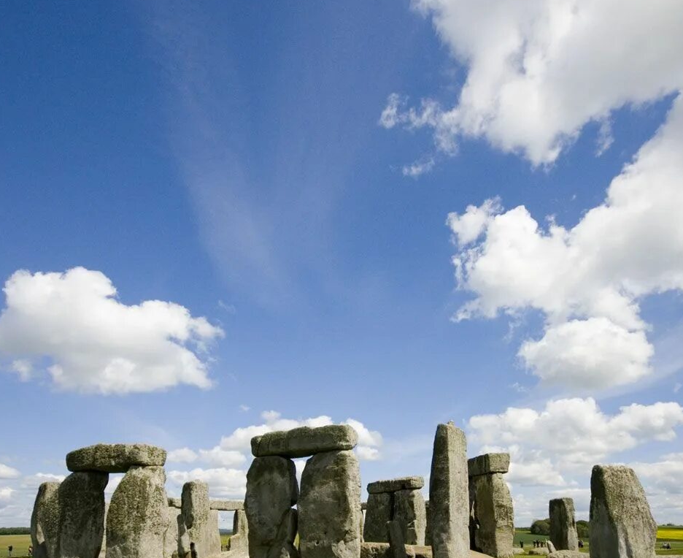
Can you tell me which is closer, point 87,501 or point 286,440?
point 87,501

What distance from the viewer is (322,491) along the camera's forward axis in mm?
16292

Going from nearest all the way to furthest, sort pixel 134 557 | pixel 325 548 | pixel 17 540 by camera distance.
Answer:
pixel 134 557 → pixel 325 548 → pixel 17 540

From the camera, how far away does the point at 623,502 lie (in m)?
12.9

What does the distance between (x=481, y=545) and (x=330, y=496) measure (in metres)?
8.30

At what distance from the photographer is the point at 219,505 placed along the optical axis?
2706cm

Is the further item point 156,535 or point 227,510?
point 227,510

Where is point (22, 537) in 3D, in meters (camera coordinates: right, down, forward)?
(-38.86, 32.06, 74.30)

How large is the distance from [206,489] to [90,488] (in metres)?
8.42

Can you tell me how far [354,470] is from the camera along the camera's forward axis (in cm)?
1620

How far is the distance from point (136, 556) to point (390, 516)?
14.6 m

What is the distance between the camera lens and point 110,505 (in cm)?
1315

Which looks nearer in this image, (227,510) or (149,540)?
(149,540)

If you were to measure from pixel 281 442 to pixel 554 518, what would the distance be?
42.8 feet

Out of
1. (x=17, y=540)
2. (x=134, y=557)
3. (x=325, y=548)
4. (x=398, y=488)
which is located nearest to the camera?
(x=134, y=557)

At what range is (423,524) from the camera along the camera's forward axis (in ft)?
80.1

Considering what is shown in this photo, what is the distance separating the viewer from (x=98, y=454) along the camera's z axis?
45.3 ft

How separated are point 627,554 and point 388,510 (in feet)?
45.9

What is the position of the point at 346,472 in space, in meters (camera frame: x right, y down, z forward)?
(0.14, 5.31, 16.08)

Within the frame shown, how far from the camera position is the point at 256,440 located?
59.3 feet

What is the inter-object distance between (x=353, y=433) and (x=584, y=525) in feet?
119

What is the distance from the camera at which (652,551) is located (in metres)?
12.7

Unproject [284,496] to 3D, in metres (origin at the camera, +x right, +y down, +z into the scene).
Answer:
(-1.63, 6.34, 17.20)
